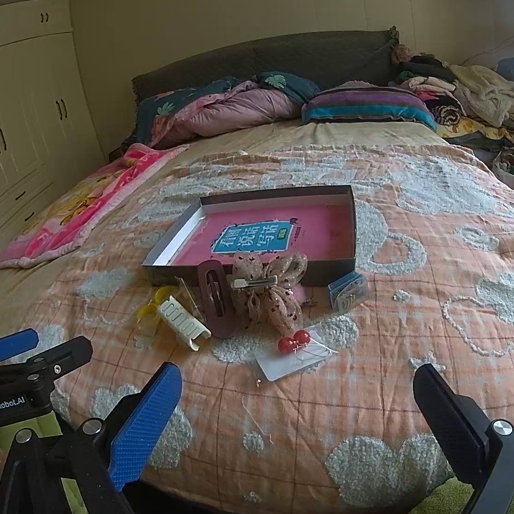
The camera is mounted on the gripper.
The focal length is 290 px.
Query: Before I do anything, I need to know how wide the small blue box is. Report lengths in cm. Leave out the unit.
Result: 4.8
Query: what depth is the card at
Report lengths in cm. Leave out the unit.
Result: 26.8
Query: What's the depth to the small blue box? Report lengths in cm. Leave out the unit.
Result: 30.5
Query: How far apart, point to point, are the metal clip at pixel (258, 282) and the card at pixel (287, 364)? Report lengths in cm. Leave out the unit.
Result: 8.9
